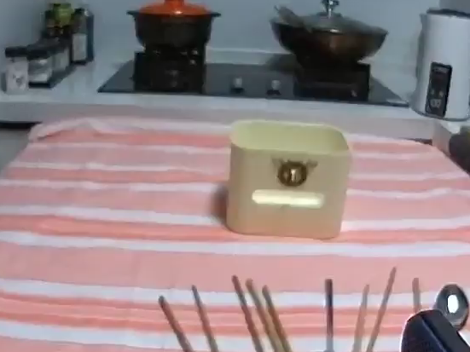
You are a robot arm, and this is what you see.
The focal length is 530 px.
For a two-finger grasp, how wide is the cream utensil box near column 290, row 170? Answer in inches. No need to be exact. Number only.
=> 6
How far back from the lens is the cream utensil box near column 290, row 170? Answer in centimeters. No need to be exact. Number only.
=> 68
